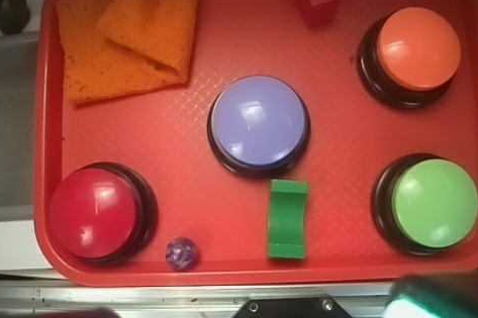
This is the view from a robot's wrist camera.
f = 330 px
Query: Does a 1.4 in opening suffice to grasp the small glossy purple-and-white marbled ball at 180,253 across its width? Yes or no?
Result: yes
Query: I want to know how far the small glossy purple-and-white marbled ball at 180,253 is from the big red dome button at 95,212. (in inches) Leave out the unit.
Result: 2.8
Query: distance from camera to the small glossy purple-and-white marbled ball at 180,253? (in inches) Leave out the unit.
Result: 10.2
